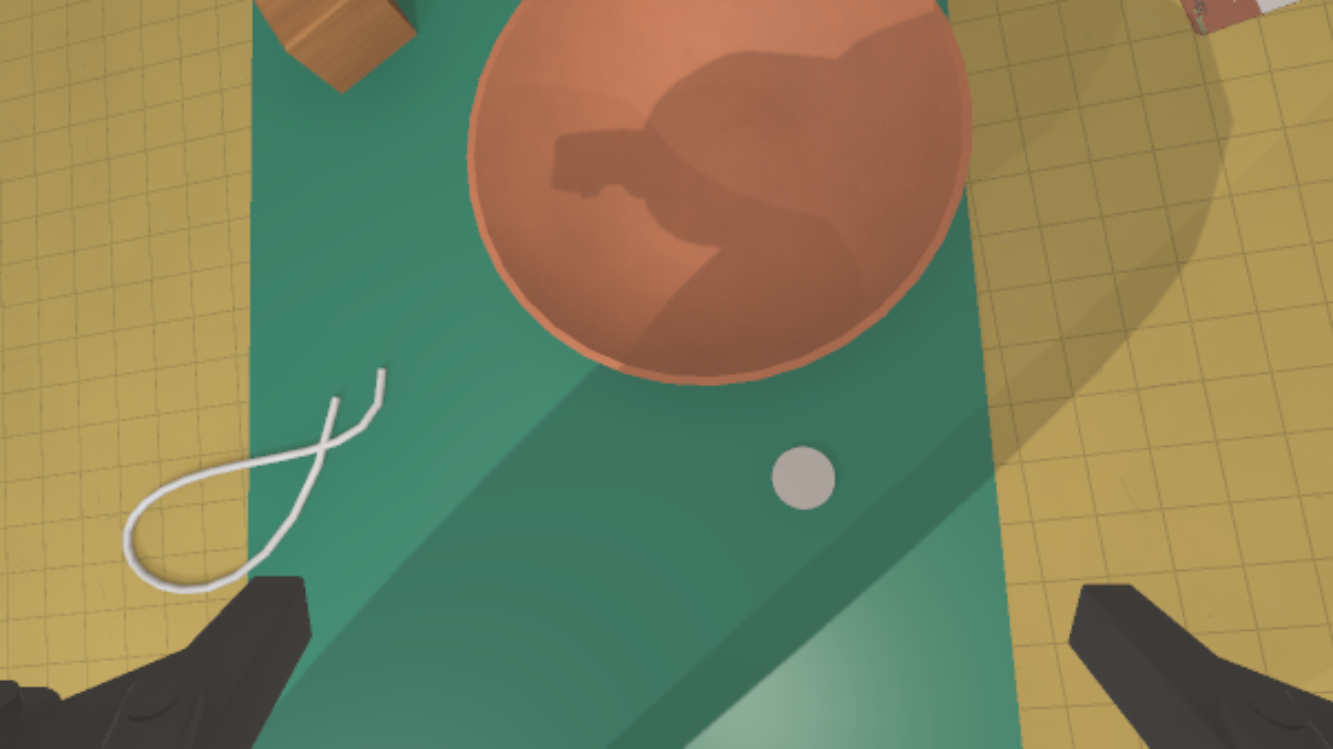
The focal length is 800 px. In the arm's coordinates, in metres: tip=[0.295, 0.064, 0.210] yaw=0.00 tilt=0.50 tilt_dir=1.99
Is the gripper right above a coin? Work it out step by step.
Coin: pixel (802, 477)
Spot straight below the gripper: (758, 492)
Error right in the image ≈ 0.016 m
Error up in the image ≈ 0.006 m
Image right, in the arm's axes = (cos(yaw), sin(yaw)) = (cos(0.00), sin(0.00)) = (1.000, 0.000)
Image up, in the arm's axes = (-sin(yaw), cos(yaw)) = (0.000, 1.000)
Move = error right · image right + error up · image up = 0.016 · (1.000, 0.000) + 0.006 · (0.000, 1.000) = (0.016, 0.006) m
Target = tip + move = (0.295, 0.064) + (0.016, 0.006) = (0.311, 0.070) m
Distance to move = √(0.016² + 0.006²) = 0.017 m
Lined up (within 0.02 m)? 0.017 < 0.02, so yes
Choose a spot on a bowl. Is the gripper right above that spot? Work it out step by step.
Bowl: pixel (718, 154)
Spot straight below the gripper: (758, 492)
Error right in the image ≈ -0.016 m
Error up in the image ≈ 0.135 m
Image right, in the arm's axes = (cos(yaw), sin(yaw)) = (cos(0.00), sin(0.00)) = (1.000, 0.000)
Image up, in the arm's axes = (-sin(yaw), cos(yaw)) = (0.000, 1.000)
Move = error right · image right + error up · image up = -0.016 · (1.000, 0.000) + 0.135 · (0.000, 1.000) = (-0.016, 0.135) m
Target = tip + move = (0.295, 0.064) + (-0.016, 0.135) = (0.279, 0.199) m
Distance to move = √((-0.016)² + 0.135²) = 0.136 m
Lined up (within 0.02 m)? 0.136 ≥ 0.02, so no
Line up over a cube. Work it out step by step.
Cube: pixel (328, 12)
Spot straight below the gripper: (758, 492)
Error right in the image ≈ -0.169 m
Error up in the image ≈ 0.189 m
Image right, in the arm's axes = (cos(yaw), sin(yaw)) = (cos(0.00), sin(0.00)) = (1.000, 0.000)
Image up, in the arm's axes = (-sin(yaw), cos(yaw)) = (0.000, 1.000)
Move = error right · image right + error up · image up = -0.169 · (1.000, 0.000) + 0.189 · (0.000, 1.000) = (-0.169, 0.189) m
Target = tip + move = (0.295, 0.064) + (-0.169, 0.189) = (0.126, 0.253) m
Distance to move = √((-0.169)² + 0.189²) = 0.254 m
Lined up to begin with (within 0.02 m)? 0.254 ≥ 0.02, so no
